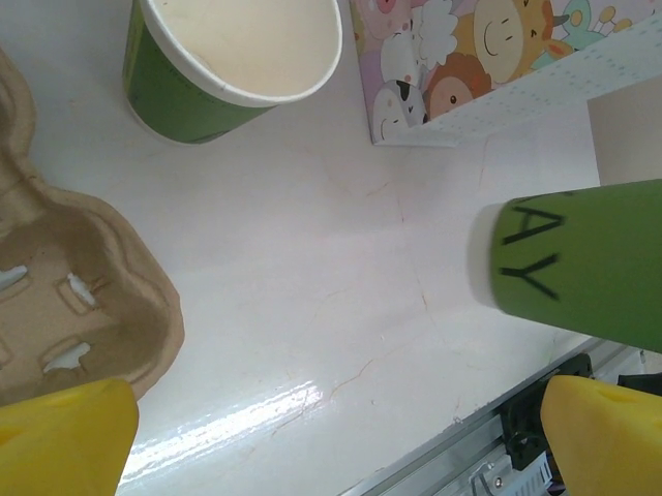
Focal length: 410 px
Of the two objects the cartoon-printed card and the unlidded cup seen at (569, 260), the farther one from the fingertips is the cartoon-printed card.
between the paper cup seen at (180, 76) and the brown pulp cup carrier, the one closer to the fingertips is the paper cup.
